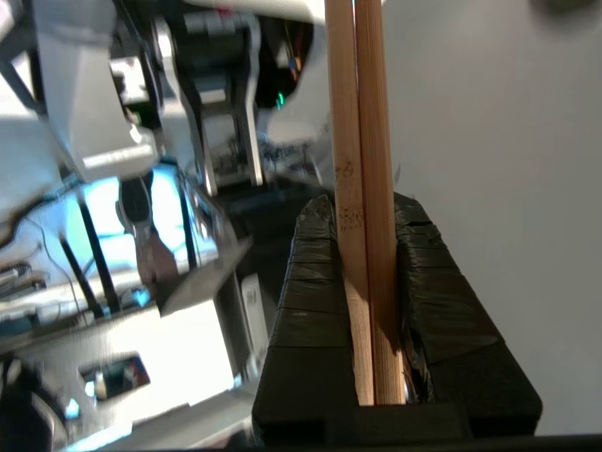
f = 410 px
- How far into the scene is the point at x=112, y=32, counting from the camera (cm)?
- 53.5 centimetres
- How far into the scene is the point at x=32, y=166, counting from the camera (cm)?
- 109.2 centimetres
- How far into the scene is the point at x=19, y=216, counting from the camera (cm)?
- 127.6 centimetres
